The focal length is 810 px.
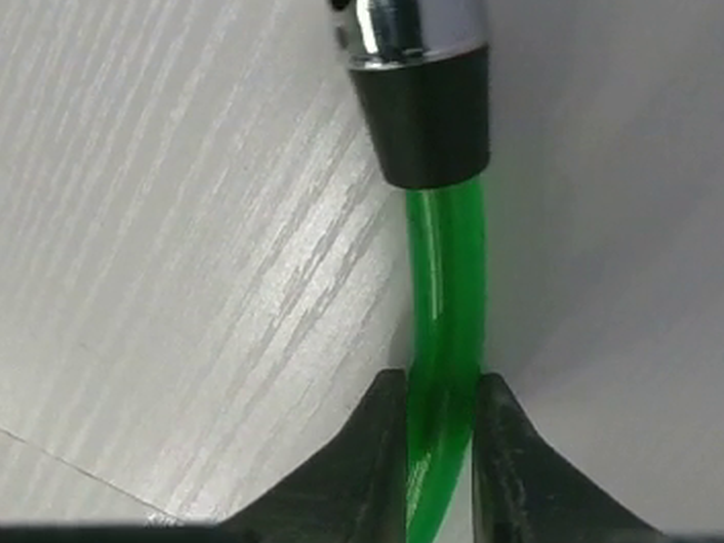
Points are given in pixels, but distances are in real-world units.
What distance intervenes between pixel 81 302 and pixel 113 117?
3.7 centimetres

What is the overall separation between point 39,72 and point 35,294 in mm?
42

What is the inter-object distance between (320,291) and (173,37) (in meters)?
0.049

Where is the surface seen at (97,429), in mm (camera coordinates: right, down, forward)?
(-53, 32, 167)

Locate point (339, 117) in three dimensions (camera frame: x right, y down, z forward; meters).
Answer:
(-0.003, -0.025, 0.133)

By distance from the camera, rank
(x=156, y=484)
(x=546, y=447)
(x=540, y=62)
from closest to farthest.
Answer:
(x=546, y=447) → (x=540, y=62) → (x=156, y=484)

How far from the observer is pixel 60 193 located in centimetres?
14.7

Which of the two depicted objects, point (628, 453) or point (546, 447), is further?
point (628, 453)

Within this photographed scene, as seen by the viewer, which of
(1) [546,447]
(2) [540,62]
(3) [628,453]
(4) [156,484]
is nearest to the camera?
(1) [546,447]

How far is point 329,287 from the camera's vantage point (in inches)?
5.74

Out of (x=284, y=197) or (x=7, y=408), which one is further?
(x=7, y=408)

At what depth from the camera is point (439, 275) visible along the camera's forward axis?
0.431ft

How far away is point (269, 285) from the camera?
0.484 ft

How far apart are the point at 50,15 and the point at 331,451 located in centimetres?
8.4

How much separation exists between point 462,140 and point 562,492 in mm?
52

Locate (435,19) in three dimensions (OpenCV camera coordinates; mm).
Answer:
(10, -33, 105)

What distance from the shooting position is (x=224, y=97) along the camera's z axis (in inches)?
5.31

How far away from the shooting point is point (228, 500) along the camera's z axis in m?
0.169

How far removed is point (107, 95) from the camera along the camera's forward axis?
0.453 feet

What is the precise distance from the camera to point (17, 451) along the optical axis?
173mm

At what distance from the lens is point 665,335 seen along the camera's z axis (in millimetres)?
139

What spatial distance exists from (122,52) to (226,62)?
0.68 inches

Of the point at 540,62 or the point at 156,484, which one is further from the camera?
the point at 156,484
